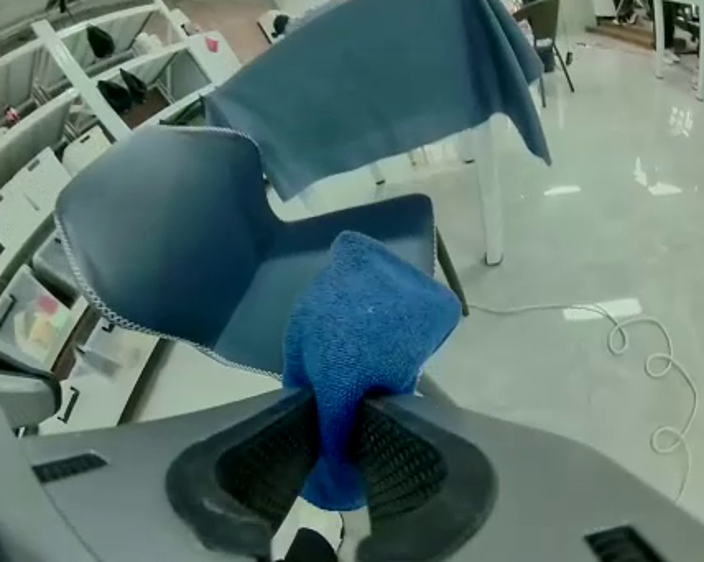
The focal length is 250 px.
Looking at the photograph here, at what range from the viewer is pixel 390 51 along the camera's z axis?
338mm

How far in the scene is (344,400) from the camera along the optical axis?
9.6 centimetres

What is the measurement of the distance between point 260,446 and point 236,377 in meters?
1.109

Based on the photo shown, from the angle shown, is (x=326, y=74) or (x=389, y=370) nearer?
(x=389, y=370)

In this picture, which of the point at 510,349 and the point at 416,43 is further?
the point at 510,349

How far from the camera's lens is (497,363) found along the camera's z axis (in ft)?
1.937

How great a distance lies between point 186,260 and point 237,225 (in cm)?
14.4

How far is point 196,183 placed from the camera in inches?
16.86

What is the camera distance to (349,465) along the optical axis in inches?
4.05

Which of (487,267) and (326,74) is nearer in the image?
(326,74)

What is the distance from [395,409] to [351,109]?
0.542 m

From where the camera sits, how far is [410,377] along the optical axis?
10.3 cm

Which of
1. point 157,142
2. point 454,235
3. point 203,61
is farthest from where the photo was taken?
point 203,61

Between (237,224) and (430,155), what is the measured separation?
1297 millimetres

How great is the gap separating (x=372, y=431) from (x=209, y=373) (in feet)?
4.154

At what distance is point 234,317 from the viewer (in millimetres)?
469

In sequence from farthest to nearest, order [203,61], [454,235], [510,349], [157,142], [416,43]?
[203,61] → [454,235] → [510,349] → [157,142] → [416,43]

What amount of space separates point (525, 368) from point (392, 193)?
1.043 m

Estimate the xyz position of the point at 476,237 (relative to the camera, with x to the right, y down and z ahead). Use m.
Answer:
(0.460, -0.156, 0.865)

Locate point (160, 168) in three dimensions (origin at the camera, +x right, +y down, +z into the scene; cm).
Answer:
(-37.1, -21.7, 37.5)

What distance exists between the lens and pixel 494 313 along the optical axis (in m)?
0.674

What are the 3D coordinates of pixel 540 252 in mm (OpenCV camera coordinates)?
(615, -86, 709)

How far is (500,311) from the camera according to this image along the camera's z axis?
0.666m
